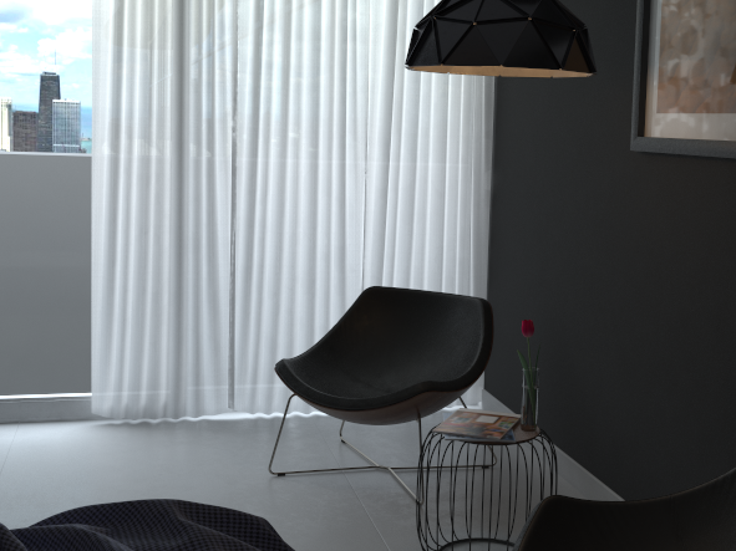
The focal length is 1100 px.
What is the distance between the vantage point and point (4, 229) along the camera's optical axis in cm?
504

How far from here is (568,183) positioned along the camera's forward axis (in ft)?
14.3

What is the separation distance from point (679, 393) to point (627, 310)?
46 cm

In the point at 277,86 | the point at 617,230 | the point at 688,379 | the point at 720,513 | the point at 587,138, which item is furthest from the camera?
the point at 277,86

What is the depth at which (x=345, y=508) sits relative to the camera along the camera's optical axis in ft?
13.3

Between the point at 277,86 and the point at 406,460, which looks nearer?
the point at 406,460

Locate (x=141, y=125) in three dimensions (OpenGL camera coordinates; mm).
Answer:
(-999, 670, -4974)

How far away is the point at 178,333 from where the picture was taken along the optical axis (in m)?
5.09

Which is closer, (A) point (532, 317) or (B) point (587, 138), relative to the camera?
(B) point (587, 138)

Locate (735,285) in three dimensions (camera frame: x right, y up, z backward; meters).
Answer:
(1.06, -0.03, -3.10)

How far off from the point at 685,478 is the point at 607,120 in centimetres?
135

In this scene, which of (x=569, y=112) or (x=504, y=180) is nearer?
(x=569, y=112)

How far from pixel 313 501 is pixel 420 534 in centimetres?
69

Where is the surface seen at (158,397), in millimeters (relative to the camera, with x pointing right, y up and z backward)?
(-945, -553, -5139)

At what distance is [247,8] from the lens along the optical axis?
4.99 m

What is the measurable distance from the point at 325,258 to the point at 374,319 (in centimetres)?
57

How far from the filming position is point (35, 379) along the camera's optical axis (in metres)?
5.16

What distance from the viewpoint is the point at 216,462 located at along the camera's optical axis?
4.57m

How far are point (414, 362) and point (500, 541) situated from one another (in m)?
1.10

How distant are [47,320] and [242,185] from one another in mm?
1056

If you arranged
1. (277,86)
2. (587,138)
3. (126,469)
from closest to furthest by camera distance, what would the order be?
(587,138) < (126,469) < (277,86)

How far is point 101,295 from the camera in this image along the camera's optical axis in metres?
5.06

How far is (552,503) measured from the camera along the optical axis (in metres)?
2.79
